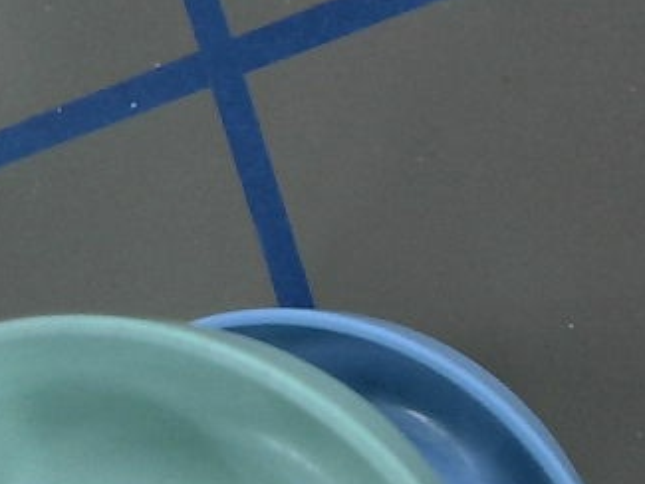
* **z offset point (175, 237) from point (497, 163):** 0.03 metres
* **front-most of point (598, 211), point (106, 197):** point (598, 211)
* **depth reading for point (638, 437):** 0.21 metres
* **camera distance point (382, 34) minus point (187, 371):** 0.04 metres
